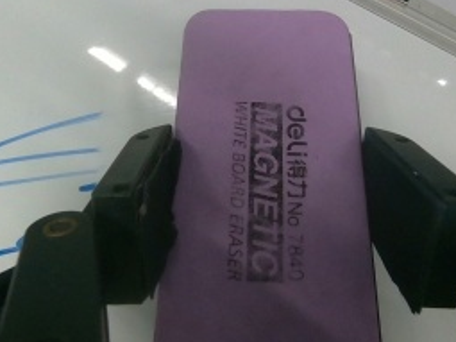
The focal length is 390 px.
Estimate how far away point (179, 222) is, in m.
0.083
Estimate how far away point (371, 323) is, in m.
0.076
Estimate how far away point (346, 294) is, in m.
0.078
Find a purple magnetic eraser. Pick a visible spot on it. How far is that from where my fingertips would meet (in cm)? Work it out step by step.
Where the fingertips would meet: at (259, 160), depth: about 11.2 cm
Purple magnetic eraser: at (267, 289), depth: about 7.8 cm
Ahead = object depth - fingertip depth = 7.8 - 11.2 = -3.4 cm
Right of the fingertips: about -0.1 cm
Down from the fingertips: about 2.4 cm
Total distance = sqrt(ahead^2 + right^2 + down^2) = sqrt((-3.4)^2 + (-0.1)^2 + 2.4^2) = 4.2 cm
